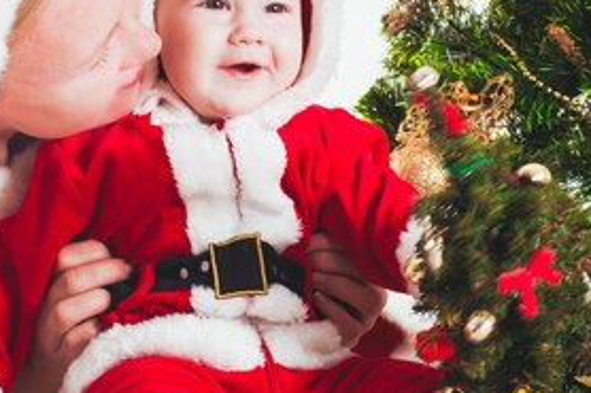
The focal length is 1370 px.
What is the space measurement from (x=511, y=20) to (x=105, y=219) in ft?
2.30

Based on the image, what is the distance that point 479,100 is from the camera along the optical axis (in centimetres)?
173

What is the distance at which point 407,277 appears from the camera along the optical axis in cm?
119

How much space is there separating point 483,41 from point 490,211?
26.0 inches

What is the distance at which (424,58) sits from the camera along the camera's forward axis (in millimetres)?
1783

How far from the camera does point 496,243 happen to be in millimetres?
1143

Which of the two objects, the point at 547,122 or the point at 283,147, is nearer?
the point at 283,147

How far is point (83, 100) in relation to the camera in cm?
120

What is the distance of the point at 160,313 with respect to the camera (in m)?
1.26

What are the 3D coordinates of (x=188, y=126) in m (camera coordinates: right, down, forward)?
(-0.10, -0.07, 1.28)

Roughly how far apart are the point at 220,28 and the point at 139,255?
8.8 inches

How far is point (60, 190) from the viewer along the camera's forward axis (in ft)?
4.12

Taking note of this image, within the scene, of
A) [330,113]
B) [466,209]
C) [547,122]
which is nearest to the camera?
[466,209]

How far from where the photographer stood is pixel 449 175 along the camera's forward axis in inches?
45.0

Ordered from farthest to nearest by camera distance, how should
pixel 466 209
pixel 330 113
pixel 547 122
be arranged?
pixel 547 122, pixel 330 113, pixel 466 209

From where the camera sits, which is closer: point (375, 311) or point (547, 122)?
point (375, 311)

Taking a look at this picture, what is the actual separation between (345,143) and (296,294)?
159mm

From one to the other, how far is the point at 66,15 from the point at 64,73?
49 mm

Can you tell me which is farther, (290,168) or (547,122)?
(547,122)

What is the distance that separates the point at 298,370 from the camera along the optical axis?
127 cm

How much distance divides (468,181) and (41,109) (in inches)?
14.8

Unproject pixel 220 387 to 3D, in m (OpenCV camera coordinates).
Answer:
(-0.07, 0.17, 1.22)

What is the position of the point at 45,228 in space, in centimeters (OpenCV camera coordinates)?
(-22, 3, 125)
